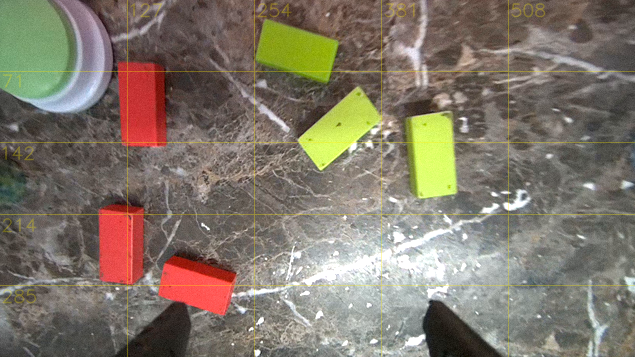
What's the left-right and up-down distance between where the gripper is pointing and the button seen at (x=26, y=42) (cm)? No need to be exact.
left by 20 and up by 8
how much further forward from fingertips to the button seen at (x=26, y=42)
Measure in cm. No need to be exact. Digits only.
14
